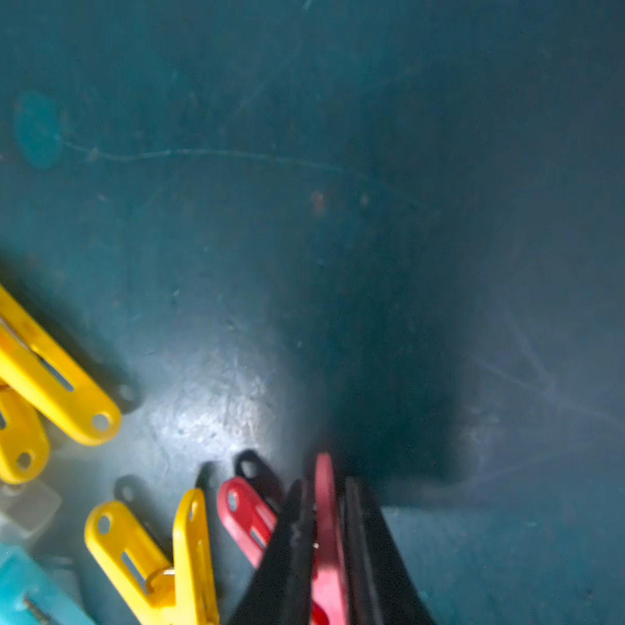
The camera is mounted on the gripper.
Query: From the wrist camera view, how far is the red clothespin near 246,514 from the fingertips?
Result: 25mm
